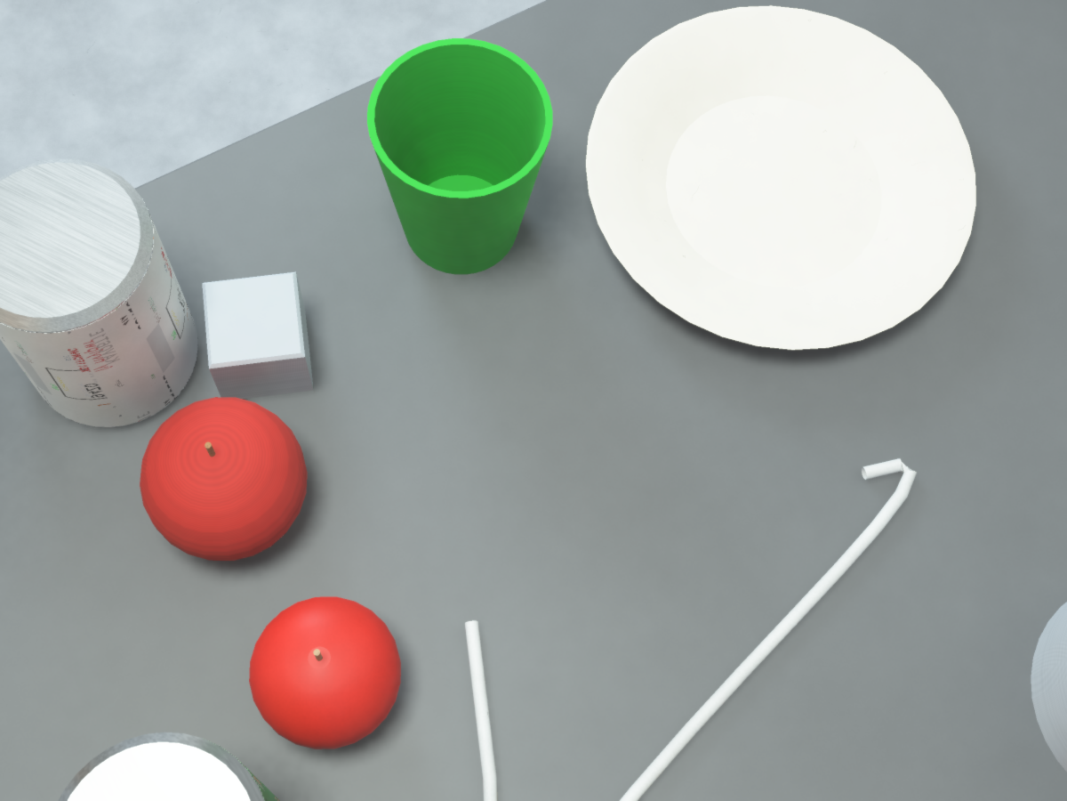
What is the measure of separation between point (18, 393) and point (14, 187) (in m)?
0.120

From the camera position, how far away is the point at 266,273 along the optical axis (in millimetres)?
679

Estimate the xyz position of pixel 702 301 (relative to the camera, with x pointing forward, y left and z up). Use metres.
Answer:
(0.666, -0.076, 0.045)

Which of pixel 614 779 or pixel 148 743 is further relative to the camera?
pixel 614 779

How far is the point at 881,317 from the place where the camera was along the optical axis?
0.662 meters

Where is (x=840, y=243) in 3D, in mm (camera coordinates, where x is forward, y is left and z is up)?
(693, -144, 74)

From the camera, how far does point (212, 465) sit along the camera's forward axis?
57.9cm

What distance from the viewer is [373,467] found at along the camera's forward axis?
647 mm

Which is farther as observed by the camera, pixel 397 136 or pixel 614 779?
pixel 397 136

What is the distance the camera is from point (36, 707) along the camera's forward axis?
1.979 ft

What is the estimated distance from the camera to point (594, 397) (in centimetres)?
66.3

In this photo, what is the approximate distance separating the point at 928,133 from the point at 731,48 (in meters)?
0.103

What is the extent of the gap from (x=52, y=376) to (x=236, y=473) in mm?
86

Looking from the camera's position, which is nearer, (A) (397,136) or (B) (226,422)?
(B) (226,422)

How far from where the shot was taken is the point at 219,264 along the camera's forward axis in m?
0.680

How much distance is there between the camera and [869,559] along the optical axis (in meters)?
0.641

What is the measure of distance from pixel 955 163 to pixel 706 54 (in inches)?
5.09
